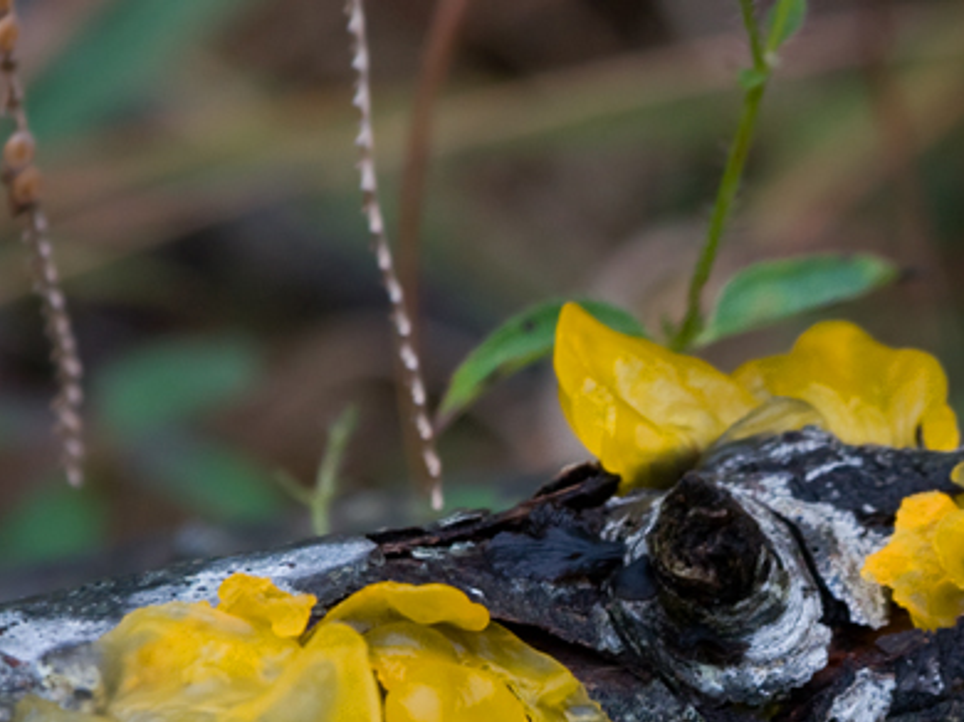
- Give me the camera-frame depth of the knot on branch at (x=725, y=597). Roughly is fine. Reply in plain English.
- Its depth is about 14 cm.
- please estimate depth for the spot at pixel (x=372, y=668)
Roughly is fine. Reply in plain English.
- Roughly 14 cm.
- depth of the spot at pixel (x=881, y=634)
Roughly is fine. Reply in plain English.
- About 15 cm.
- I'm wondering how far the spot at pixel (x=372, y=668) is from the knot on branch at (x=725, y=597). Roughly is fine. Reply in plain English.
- My estimate is 2 cm.
